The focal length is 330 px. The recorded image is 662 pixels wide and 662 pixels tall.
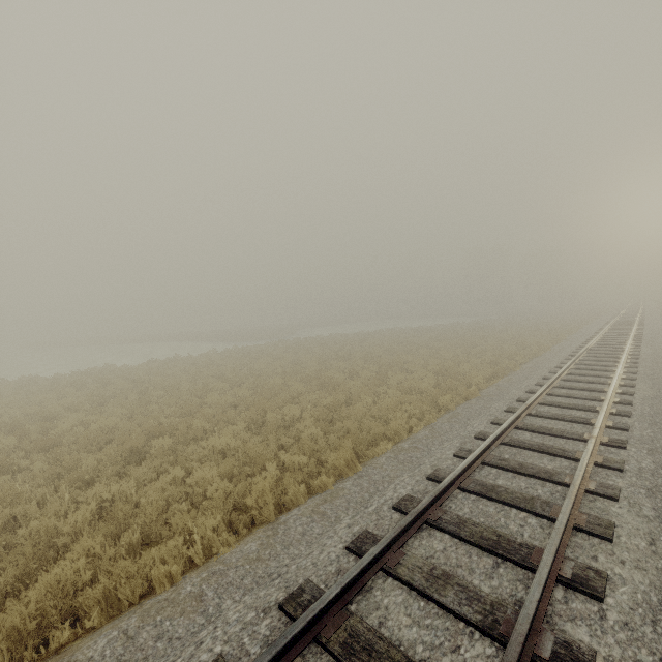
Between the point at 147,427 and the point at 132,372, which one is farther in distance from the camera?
the point at 132,372

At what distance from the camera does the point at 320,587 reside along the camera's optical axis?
12.3ft

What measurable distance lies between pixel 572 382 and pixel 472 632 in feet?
35.6

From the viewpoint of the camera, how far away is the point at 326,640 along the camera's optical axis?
308cm

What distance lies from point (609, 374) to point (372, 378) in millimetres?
8666

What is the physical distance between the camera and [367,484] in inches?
239

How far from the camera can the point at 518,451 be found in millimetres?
6645

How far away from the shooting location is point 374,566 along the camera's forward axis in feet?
12.7

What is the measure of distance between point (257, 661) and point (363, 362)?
1652 centimetres

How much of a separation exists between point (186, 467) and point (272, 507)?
3.52m

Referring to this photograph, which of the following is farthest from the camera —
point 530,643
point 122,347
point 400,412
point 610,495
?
point 122,347

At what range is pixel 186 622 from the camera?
359cm

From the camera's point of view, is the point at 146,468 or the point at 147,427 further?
the point at 147,427

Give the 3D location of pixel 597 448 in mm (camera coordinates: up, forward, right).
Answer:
(-2271, 6402, 5152)

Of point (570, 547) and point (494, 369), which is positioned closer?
point (570, 547)

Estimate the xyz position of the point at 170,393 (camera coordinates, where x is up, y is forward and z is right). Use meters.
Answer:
(-2.66, 14.08, -6.84)

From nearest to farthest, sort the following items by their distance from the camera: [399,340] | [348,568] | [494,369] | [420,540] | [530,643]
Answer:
[530,643]
[348,568]
[420,540]
[494,369]
[399,340]

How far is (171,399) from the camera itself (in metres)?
13.0

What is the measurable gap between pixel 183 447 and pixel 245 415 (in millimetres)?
2174

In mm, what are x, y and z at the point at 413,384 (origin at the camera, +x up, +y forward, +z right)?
(-2171, 13492, 3352)

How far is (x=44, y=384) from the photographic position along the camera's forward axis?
1773 cm

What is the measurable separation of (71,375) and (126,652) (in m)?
23.7
